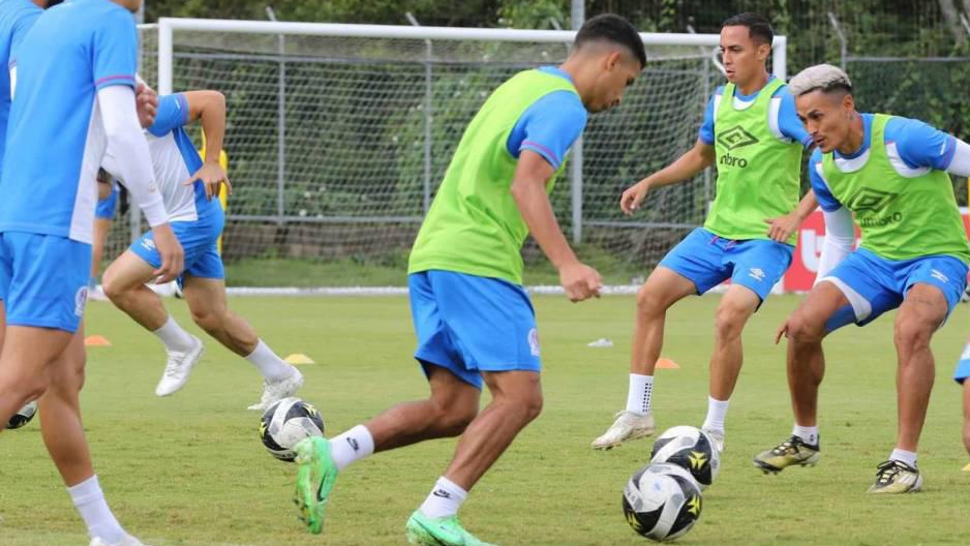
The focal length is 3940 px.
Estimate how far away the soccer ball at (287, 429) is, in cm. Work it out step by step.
Edge pixels: (264, 446), (313, 405)
Real size ≈ 27.6 cm
Size in pixels = √((313 − 264)² + (446 − 405)²) = 64 px
Depth = focal length × real size / size in pixels = 3940 × 27.6 / 64 = 1699.1 cm
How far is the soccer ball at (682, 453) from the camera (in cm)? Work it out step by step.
Edge pixels: (656, 437), (719, 466)
Real size ≈ 28.4 cm
Size in pixels = √((719 − 656)² + (466 − 437)²) = 69 px
Depth = focal length × real size / size in pixels = 3940 × 28.4 / 69 = 1621.7 cm
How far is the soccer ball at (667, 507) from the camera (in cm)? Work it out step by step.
Edge pixels: (622, 502), (703, 502)
Real size ≈ 29.6 cm
Size in pixels = 703 − 622 = 81 px
Depth = focal length × real size / size in pixels = 3940 × 29.6 / 81 = 1439.8 cm
